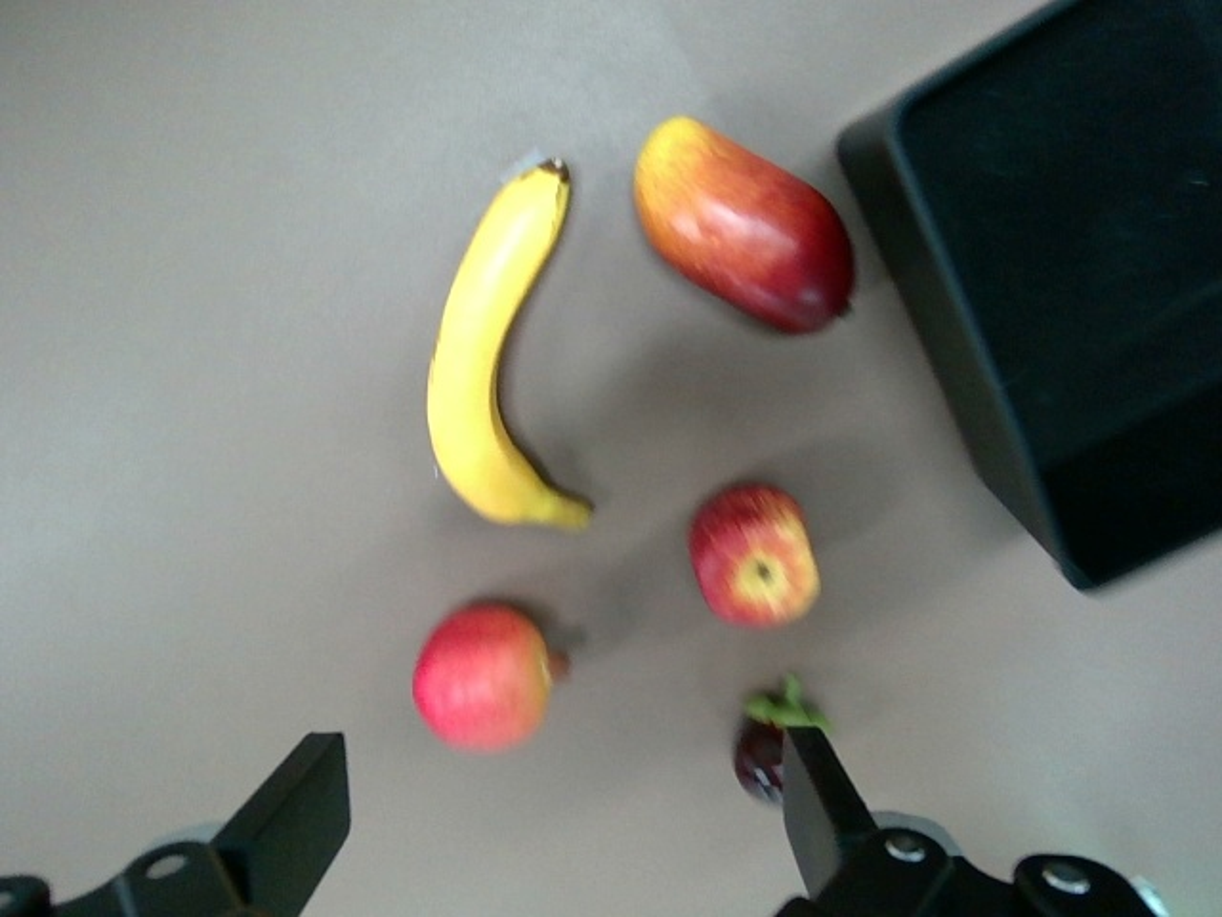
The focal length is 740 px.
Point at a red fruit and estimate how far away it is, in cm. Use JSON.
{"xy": [485, 675], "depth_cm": 38.9}
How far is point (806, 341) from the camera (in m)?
0.394
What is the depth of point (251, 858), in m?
0.113
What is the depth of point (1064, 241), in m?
0.378
